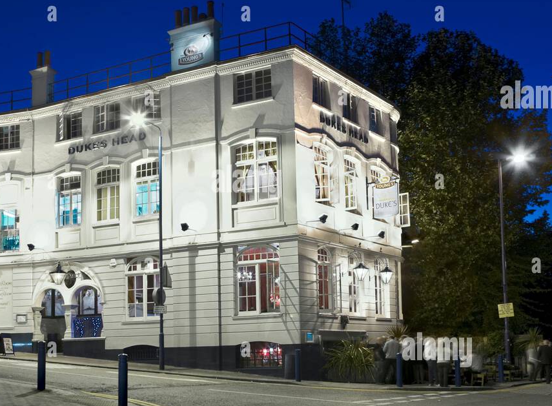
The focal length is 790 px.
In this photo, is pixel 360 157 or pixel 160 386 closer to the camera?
pixel 160 386

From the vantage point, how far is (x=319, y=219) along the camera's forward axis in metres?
30.0

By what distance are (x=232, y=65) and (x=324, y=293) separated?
9470 millimetres

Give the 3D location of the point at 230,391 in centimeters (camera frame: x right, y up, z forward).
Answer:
(-114, -468, 1959)

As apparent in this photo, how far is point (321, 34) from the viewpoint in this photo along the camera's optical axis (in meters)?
50.4

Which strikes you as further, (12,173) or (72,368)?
(12,173)

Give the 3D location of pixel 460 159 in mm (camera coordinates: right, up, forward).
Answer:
(8335, 1989, 36329)

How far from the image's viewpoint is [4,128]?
119 feet

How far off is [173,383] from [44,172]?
1637 cm

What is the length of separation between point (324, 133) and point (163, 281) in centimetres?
871

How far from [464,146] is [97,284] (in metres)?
17.9

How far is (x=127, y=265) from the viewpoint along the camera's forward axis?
32.1 metres

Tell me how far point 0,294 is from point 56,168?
6.15m

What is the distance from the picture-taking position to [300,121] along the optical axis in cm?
2962

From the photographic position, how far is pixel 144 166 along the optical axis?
32.5 metres

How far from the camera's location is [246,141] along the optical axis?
99.1 feet

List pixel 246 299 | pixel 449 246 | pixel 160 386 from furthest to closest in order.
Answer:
pixel 449 246 > pixel 246 299 > pixel 160 386

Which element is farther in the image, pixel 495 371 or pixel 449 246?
pixel 449 246

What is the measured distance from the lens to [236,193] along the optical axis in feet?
99.7

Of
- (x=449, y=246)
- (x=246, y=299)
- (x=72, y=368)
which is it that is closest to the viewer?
(x=72, y=368)

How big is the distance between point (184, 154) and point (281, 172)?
14.1ft

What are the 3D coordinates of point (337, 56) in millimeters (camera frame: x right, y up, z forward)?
(3730, 8931, 48624)

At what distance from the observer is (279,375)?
2805cm
